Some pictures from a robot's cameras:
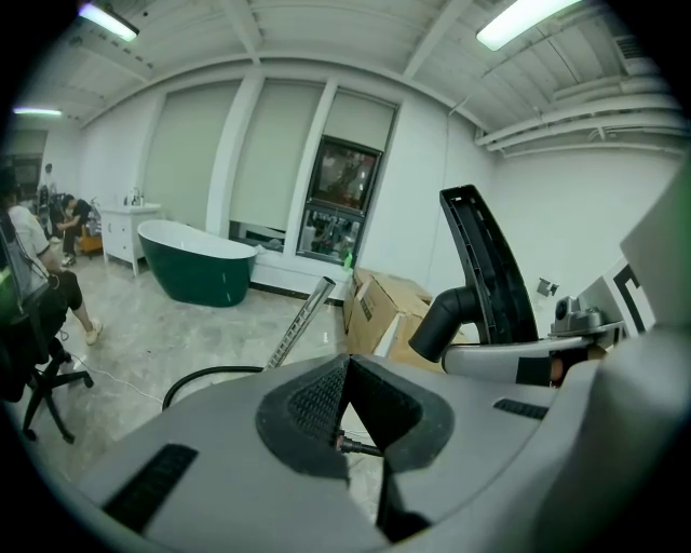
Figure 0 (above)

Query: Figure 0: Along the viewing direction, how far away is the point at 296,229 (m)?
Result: 1.69 meters
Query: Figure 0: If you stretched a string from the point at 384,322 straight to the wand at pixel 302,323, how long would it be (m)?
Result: 0.52 meters
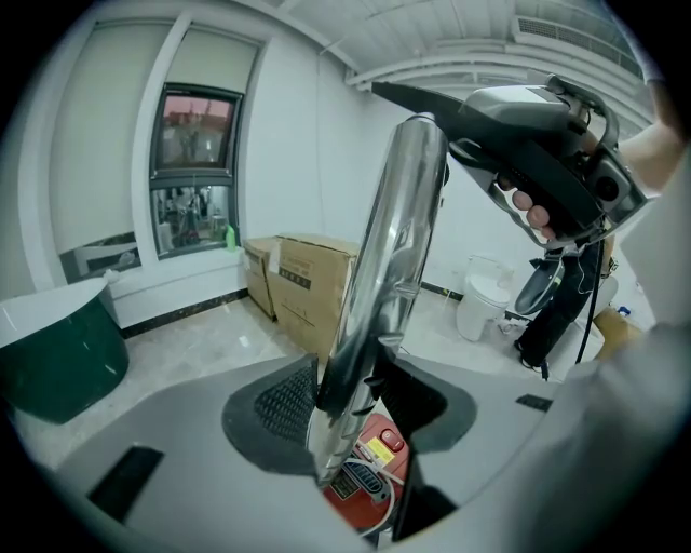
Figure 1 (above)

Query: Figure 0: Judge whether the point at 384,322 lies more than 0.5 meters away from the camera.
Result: yes
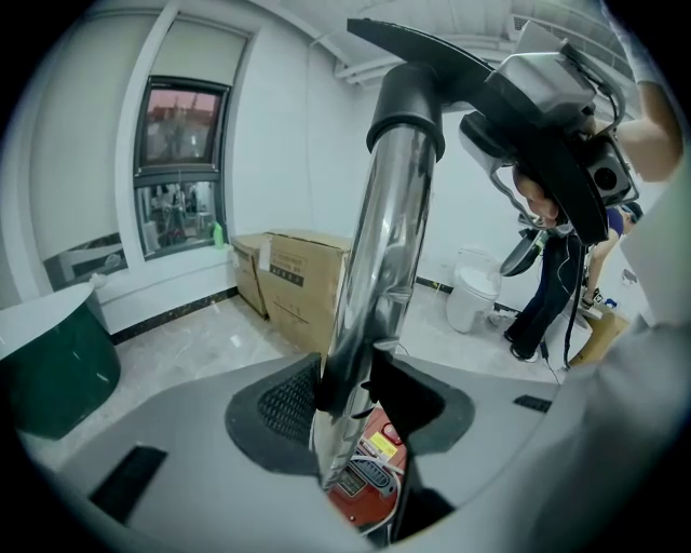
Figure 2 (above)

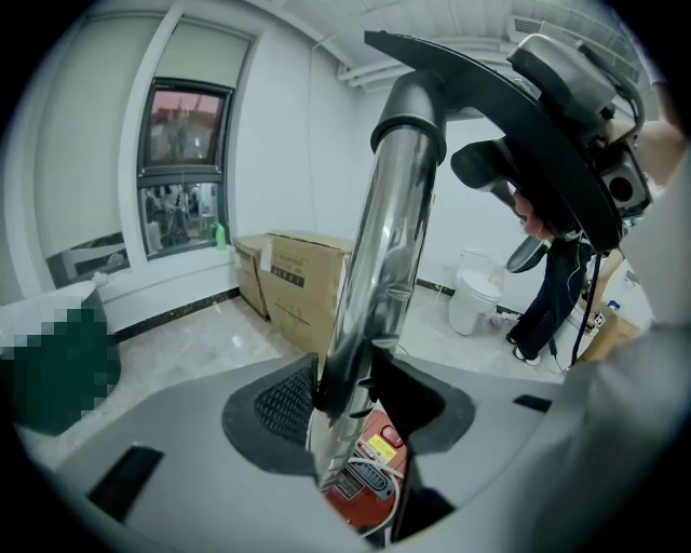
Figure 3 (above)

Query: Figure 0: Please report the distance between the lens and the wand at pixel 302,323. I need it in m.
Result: 0.33 meters
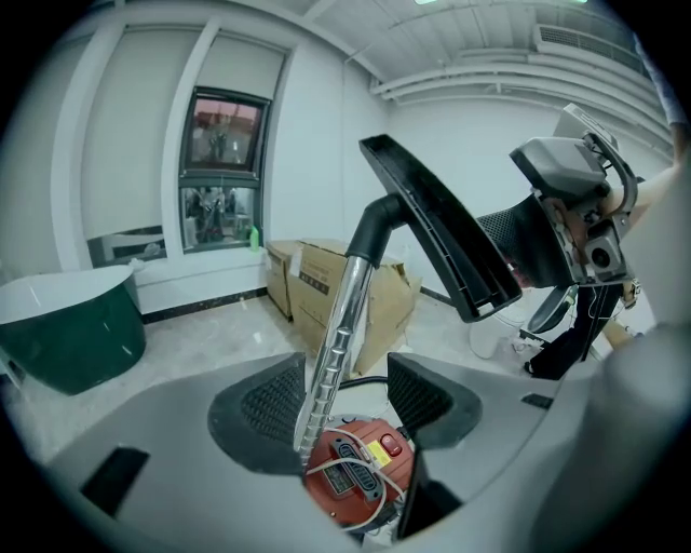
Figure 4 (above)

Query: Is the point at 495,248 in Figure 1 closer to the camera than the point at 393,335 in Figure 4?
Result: no
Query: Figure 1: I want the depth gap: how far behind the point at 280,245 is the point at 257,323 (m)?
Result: 0.29 meters
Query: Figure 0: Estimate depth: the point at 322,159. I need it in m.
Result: 1.66 meters
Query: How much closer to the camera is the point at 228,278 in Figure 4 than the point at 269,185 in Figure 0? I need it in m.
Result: 0.37 meters
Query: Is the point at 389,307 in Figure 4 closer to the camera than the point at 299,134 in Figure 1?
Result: yes
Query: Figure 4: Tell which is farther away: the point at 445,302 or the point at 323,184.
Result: the point at 445,302
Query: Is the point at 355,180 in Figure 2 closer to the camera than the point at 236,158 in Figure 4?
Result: no
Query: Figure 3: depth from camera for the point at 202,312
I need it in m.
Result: 1.03 meters
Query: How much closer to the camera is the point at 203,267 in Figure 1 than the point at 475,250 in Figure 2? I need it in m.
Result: 0.32 meters
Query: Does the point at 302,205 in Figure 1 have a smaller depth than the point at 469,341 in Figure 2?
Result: no
